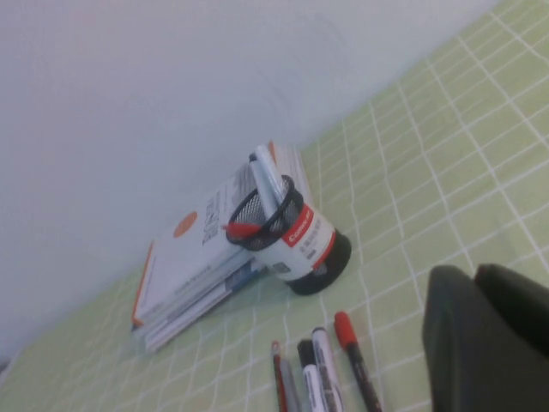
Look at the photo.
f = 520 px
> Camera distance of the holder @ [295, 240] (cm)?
Depth: 49.1 cm.
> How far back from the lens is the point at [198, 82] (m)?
It's about 0.771 m away.
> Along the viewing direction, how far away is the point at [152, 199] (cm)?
It's 90.2 cm away.
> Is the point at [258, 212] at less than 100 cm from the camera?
Yes
